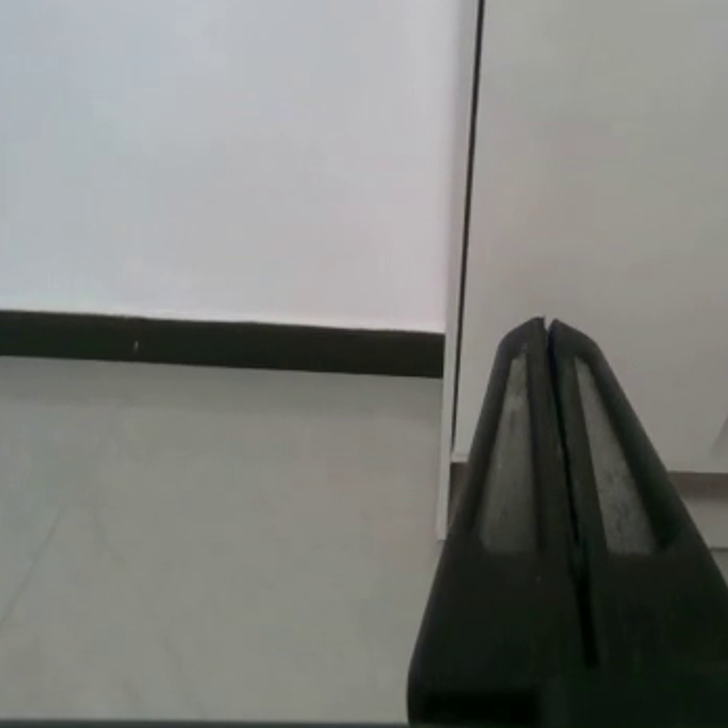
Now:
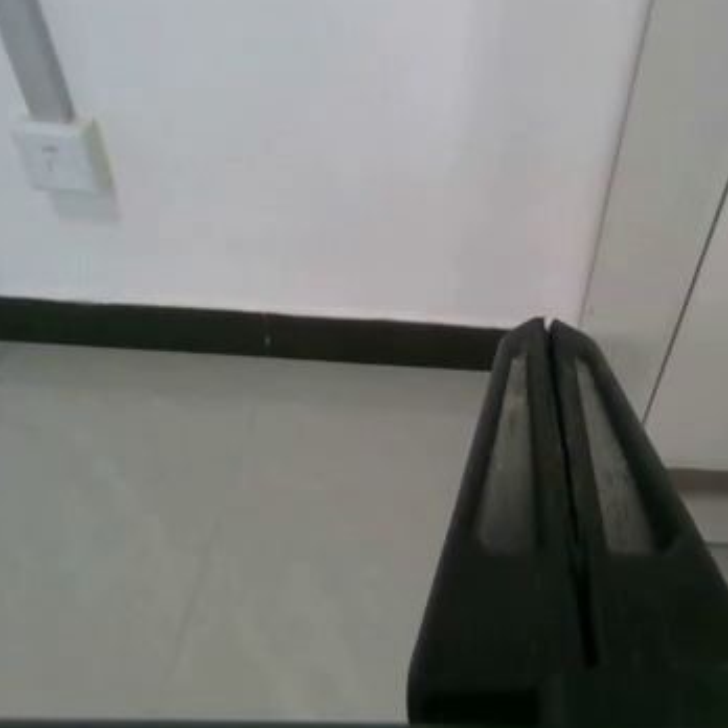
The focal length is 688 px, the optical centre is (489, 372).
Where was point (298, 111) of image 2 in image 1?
[125, 111]
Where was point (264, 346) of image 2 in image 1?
[127, 349]
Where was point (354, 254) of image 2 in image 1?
[204, 254]
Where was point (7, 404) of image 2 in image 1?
out of view
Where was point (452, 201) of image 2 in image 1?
[294, 199]
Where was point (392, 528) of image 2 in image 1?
[227, 528]
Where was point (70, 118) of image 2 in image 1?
out of view
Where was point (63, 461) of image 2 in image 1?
out of view
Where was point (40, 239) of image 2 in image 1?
out of view
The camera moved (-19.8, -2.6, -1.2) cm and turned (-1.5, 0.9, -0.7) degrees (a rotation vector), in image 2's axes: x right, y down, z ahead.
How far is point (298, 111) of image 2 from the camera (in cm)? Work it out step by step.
In image 1: (125, 111)
Lens distortion: small
Without the rotation = (125, 111) rotated by (1.5, -0.9, 0.7) degrees = (111, 83)
Shift in x = 111 - 298 = -187 px
Pixels from centre = 111 - 489 = -378 px
Depth = (focal length · move right - pixels from centre · move ahead) / shift = (688 · (-19.8) - (-378) · (-1.2)) / (-187) = (-13622.4 - 453.6) / (-187) = -14076 / (-187) = 75.3 cm
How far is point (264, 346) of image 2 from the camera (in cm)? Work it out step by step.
In image 1: (127, 349)
Lens distortion: small
Without the rotation = (127, 349) rotated by (1.5, -0.9, 0.7) degrees = (113, 326)
Shift in x = 113 - 264 = -151 px
Pixels from centre = 113 - 489 = -376 px
Depth = (focal length · move right - pixels from centre · move ahead) / shift = (688 · (-19.8) - (-376) · (-1.2)) / (-151) = (-13622.4 - 451.2) / (-151) = -14073.6 / (-151) = 93.2 cm
